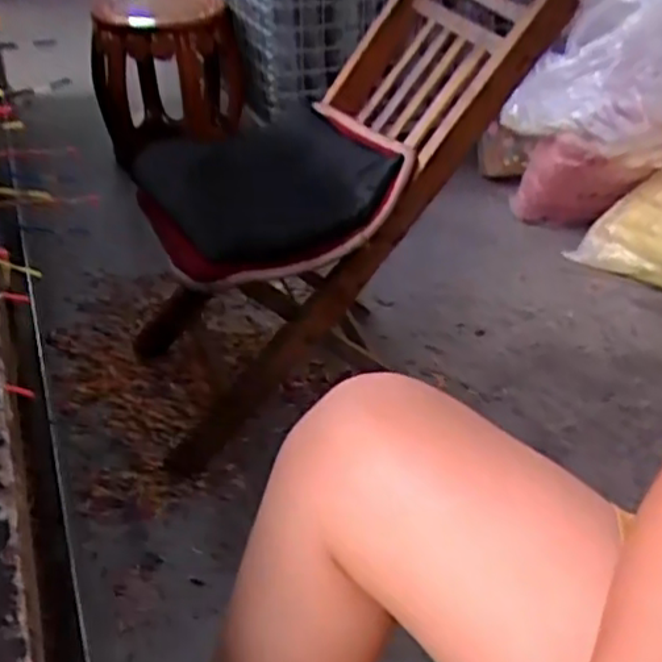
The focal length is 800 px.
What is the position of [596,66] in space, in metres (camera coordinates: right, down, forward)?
(0.471, -0.469, 1.426)

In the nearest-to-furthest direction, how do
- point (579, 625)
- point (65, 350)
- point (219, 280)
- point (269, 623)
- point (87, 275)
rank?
point (579, 625)
point (269, 623)
point (219, 280)
point (65, 350)
point (87, 275)

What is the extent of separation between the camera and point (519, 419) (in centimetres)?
125.8

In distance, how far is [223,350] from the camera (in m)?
1.37

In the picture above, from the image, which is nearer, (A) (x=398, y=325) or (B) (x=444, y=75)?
(B) (x=444, y=75)

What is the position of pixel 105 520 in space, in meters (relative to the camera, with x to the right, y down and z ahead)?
(-0.312, 0.263, 1.106)

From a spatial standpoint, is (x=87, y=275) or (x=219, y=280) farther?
(x=87, y=275)

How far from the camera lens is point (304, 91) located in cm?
165.1

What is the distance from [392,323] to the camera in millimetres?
1421

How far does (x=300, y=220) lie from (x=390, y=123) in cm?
20.6

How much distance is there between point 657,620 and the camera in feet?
0.95

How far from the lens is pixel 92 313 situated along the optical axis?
1.46 meters

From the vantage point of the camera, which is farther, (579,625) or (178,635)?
(178,635)

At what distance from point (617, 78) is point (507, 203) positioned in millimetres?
354

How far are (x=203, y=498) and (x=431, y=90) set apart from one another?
25.14 inches

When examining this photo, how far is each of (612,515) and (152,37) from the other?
170.0cm

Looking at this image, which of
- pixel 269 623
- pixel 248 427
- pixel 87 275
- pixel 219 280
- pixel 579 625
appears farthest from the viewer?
pixel 87 275

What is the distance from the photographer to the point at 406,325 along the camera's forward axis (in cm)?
142.2

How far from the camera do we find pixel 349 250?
3.293 feet

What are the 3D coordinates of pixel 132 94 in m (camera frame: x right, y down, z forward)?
(-0.484, -0.576, 1.952)

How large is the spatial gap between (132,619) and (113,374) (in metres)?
0.47

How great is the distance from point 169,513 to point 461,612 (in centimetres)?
74.2

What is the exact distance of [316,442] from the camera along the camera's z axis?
18.41 inches
